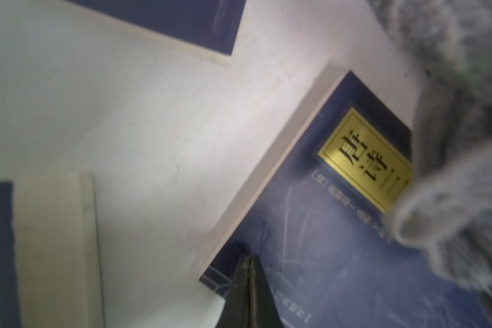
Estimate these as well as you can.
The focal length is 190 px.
The book located at column 332, row 173 should sit in the middle of the final image. Adding canvas is not allowed, only trimming: which side, right or left?
Left.
Is the left half of the image free of the yellow label located at column 359, row 153?
Yes.
For a grab at the centre of this view, which way should the robot correct to get the book located at column 332, row 173, left or right?
Right.
